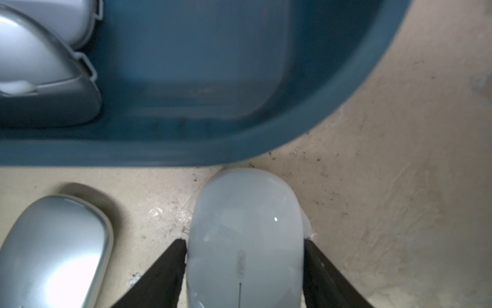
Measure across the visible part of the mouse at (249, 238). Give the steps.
Actual size: about 5.4 cm
Edge pixels: (189, 238), (304, 238)
Size in the image = 304 - 189 = 115 px
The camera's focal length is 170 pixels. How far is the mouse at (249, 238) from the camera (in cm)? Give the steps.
Depth = focal length * actual size / size in the image = 170 * 5.4 / 115 = 8.0 cm
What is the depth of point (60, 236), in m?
0.099
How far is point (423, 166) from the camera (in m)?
0.100
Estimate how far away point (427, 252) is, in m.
0.103
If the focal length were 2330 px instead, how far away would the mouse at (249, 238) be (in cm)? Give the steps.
Depth = focal length * actual size / size in the image = 2330 * 5.4 / 115 = 109.4 cm
